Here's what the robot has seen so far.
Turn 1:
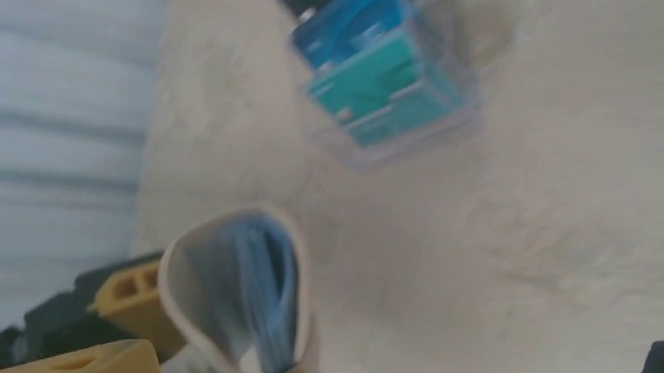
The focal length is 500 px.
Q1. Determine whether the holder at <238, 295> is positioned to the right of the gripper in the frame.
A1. nope

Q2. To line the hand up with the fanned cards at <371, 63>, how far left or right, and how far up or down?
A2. left by 1.9 centimetres, up by 0.8 centimetres

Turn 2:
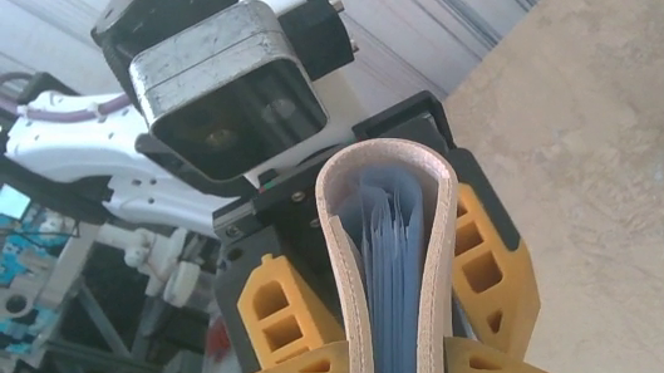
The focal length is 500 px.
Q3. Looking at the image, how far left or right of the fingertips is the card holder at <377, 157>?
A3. left by 0.5 centimetres

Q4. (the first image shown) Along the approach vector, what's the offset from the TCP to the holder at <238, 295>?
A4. 10.2 centimetres

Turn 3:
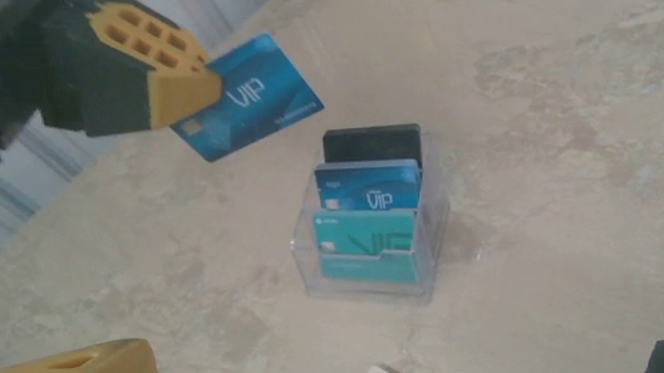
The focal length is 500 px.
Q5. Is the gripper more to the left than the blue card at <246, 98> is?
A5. nope

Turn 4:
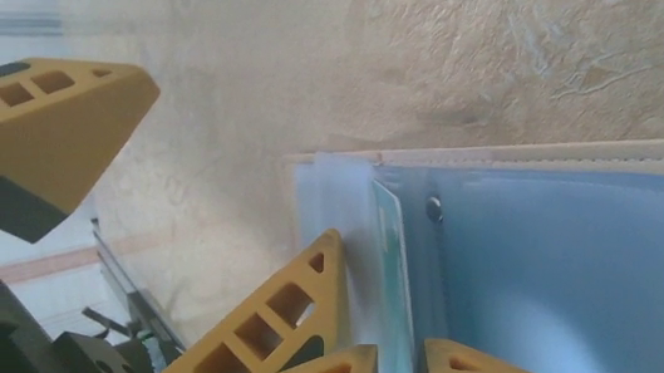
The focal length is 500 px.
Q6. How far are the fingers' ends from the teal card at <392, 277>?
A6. 4.0 centimetres

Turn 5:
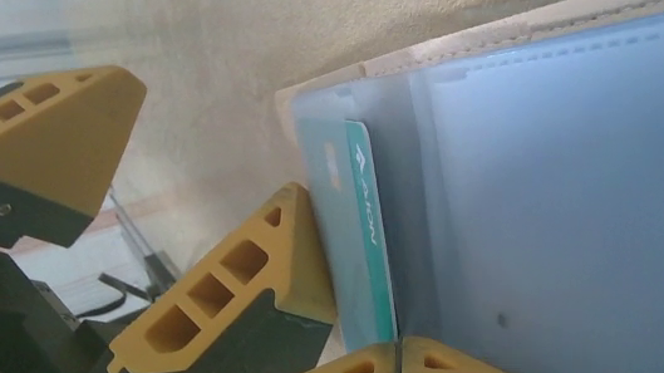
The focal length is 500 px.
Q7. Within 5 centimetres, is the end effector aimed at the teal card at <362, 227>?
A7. yep

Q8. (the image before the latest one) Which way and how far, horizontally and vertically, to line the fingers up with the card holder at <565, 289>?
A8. right by 3.3 centimetres, up by 0.8 centimetres

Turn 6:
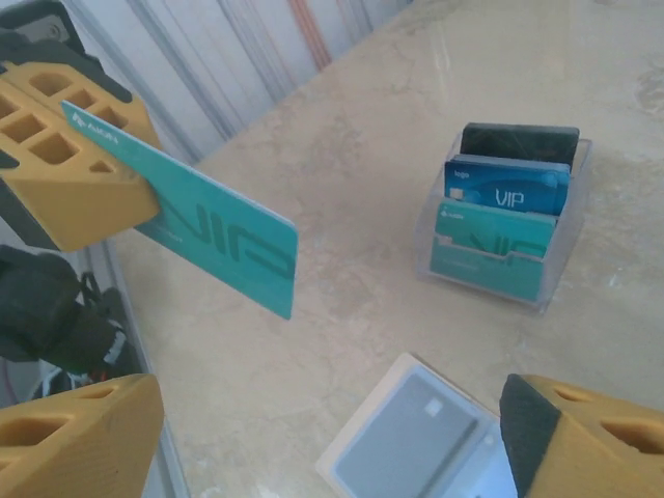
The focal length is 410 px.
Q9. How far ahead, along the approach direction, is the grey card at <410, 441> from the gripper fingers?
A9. 11.4 centimetres

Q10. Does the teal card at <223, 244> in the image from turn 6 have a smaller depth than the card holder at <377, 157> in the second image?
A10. nope

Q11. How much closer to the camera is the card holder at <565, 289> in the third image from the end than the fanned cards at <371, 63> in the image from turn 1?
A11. 17.8 centimetres

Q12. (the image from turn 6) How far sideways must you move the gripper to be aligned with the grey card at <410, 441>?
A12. right by 5.1 centimetres

